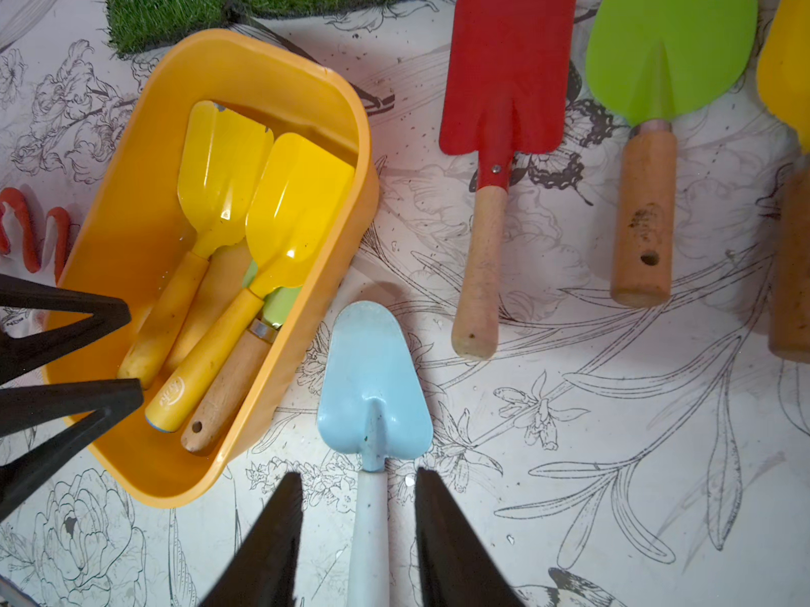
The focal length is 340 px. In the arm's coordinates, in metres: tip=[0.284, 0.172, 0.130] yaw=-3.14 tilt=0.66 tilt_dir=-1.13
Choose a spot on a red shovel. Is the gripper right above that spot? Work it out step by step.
Red shovel: pixel (511, 36)
Where the gripper would land: (420, 415)
Error right in the picture ≈ 0.057 m
Error up in the picture ≈ 0.203 m
Picture right, in the arm's axes = (cos(yaw), sin(yaw)) = (cos(-3.14), sin(-3.14)) = (-1.000, -0.002)
Picture up, in the arm's axes = (-sin(yaw), cos(yaw)) = (0.002, -1.000)
Move = error right · picture right + error up · picture up = 0.057 · (-1.000, -0.002) + 0.203 · (0.002, -1.000) = (-0.057, -0.203) m
Target = tip + move = (0.284, 0.172) + (-0.057, -0.203) = (0.227, -0.031) m
Distance to move = √((-0.057)² + (-0.203)²) = 0.211 m
Lined up (within 0.02 m)? 0.211 ≥ 0.02, so no
